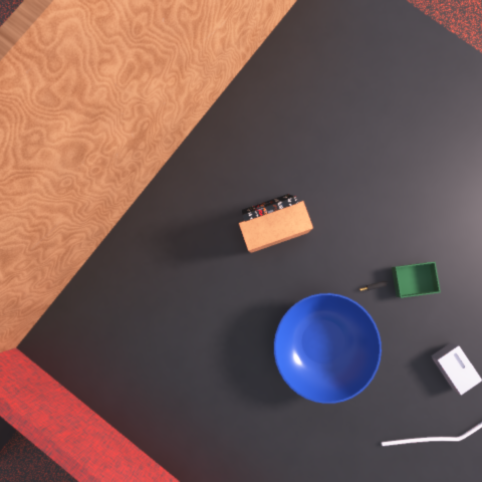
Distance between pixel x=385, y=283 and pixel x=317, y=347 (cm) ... 17
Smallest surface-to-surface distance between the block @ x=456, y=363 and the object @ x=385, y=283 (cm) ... 15
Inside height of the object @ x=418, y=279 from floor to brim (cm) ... 2
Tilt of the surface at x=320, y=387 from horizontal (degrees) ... 50
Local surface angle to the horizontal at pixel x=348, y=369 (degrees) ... 41
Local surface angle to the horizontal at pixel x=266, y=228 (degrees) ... 0
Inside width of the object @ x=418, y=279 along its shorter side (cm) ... 5
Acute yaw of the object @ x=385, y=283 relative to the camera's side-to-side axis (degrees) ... 14
